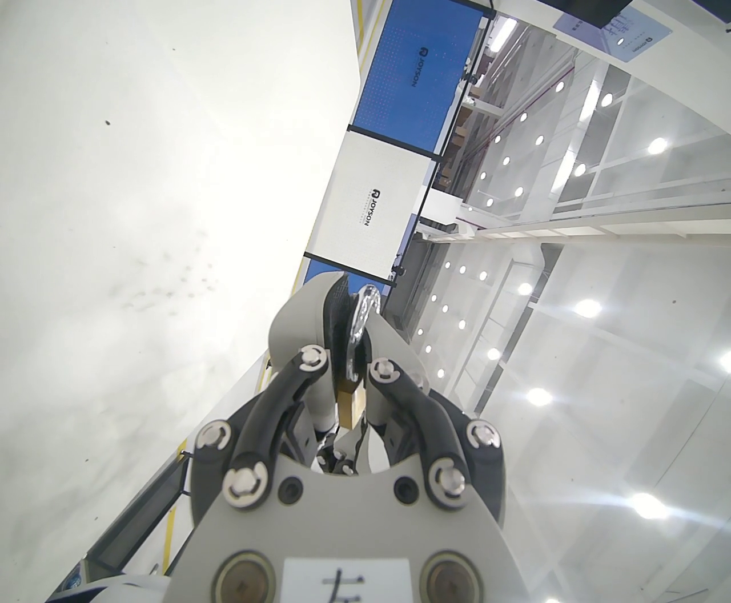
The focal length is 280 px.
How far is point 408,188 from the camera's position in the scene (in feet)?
9.42

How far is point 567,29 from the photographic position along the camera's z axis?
85.90 inches

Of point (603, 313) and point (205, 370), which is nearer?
point (205, 370)

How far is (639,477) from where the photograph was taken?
17.697 feet

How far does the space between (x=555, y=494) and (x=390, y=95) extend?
9.75 meters

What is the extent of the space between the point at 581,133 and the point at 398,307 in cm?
922.6

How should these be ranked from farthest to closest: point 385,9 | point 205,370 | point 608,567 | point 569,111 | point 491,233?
point 491,233 → point 569,111 → point 608,567 → point 385,9 → point 205,370

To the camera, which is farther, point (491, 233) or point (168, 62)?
point (491, 233)

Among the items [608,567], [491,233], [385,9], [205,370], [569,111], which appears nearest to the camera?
[205,370]

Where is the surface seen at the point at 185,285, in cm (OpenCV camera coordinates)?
(-14.2, -1.4, 22.4)

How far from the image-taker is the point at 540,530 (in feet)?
22.58

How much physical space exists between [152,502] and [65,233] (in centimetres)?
230.6

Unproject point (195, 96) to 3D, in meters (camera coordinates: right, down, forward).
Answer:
(-0.098, -0.125, 0.157)

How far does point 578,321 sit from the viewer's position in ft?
24.95

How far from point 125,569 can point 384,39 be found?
4.76m

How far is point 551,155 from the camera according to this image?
28.020 feet

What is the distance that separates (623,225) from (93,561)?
924.0 cm

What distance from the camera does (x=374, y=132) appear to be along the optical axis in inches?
108.43

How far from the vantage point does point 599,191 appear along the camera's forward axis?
6939 millimetres

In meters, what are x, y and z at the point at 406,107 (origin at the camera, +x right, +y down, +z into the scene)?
(0.497, -1.931, 2.651)

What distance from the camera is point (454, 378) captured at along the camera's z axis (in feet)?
35.67

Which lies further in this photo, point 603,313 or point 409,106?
point 603,313

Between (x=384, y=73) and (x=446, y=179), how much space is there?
11.69m
